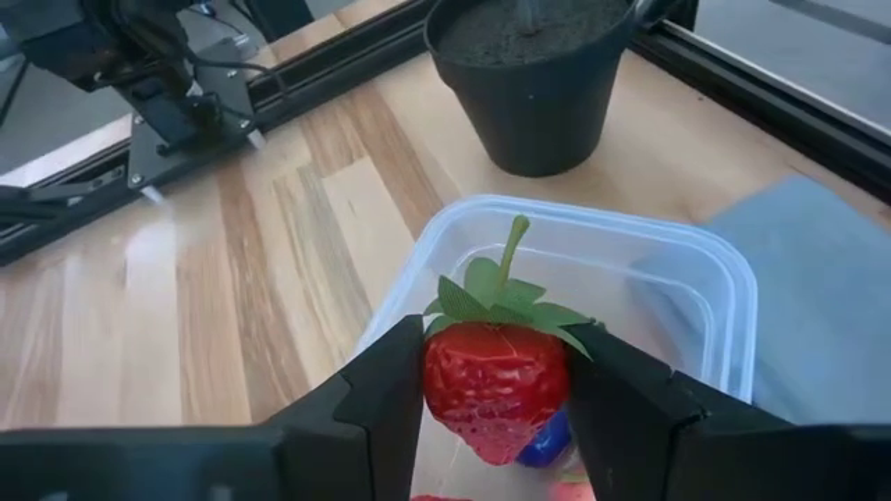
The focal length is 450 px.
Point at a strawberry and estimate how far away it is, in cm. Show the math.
Pixel: (496, 377)
Opposite edges: (451, 280), (555, 412)
Span in the image = √((555 - 451)² + (412 - 280)²) = 168 px
Physical span ≈ 3.5 cm
Depth = focal length · physical span / span in the image = 450 · 3.5 / 168 = 9.4 cm
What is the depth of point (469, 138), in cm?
35.3
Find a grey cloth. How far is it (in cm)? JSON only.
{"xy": [815, 249], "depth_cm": 21.4}
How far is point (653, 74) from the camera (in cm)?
34.0
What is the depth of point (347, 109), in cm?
42.1
